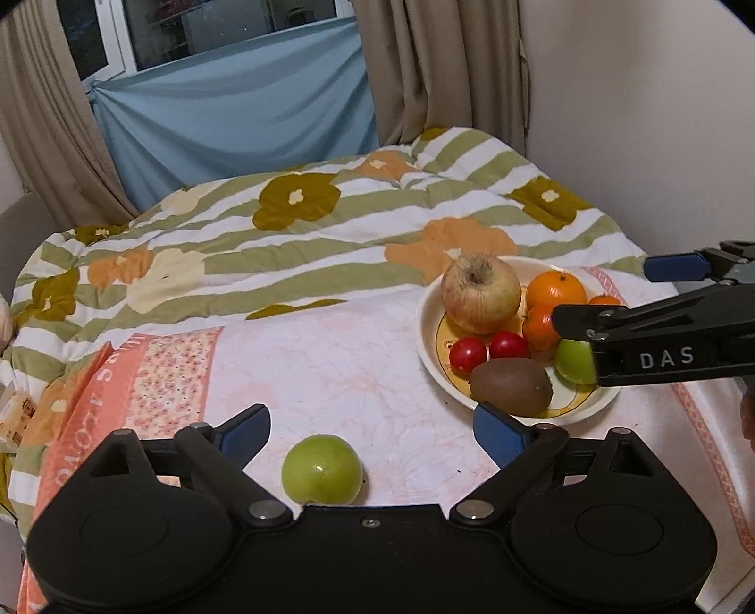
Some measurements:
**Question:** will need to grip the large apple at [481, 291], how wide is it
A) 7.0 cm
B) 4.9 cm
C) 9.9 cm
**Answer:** A)

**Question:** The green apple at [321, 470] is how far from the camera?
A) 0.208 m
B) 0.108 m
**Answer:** A)

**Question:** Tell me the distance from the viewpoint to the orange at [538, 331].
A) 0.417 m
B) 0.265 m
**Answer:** B)

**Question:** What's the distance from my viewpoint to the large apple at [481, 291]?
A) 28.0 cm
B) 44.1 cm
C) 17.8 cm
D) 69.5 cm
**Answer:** A)

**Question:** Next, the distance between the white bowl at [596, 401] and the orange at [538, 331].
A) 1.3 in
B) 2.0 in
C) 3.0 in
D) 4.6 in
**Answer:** C)

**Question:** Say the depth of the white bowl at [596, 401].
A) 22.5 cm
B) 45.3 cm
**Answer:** A)

